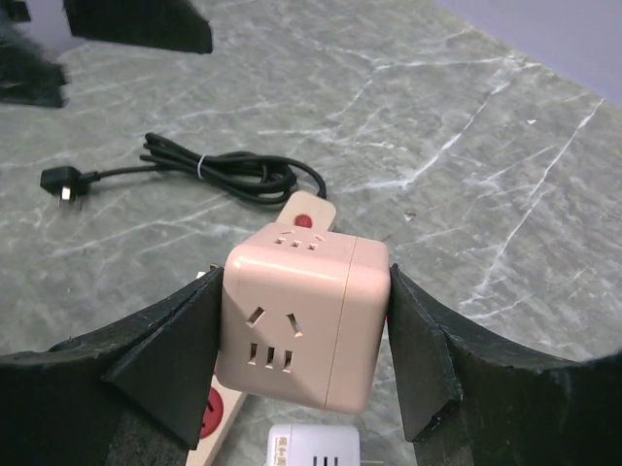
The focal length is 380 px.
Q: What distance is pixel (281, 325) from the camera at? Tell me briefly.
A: Depth: 12.9 cm.
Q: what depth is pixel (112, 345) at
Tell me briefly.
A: Depth: 7.6 cm.
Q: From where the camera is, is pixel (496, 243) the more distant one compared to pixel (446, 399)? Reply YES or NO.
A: YES.
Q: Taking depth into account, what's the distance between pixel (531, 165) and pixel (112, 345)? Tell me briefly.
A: roughly 43.0 cm
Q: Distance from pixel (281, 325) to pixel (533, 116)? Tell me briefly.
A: ~43.1 cm
